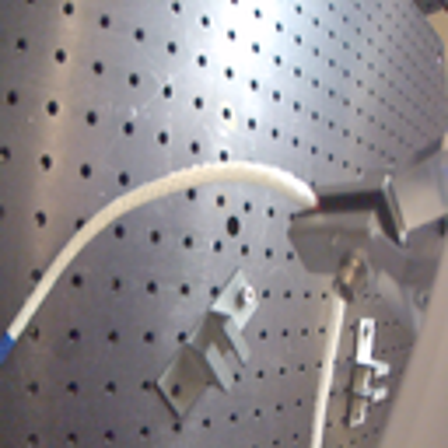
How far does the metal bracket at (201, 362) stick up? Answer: 2.8 centimetres
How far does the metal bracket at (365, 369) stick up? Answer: 2.7 centimetres
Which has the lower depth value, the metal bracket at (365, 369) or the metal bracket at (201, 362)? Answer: the metal bracket at (201, 362)
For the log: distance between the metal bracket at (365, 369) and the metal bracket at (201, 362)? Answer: 21.5 centimetres
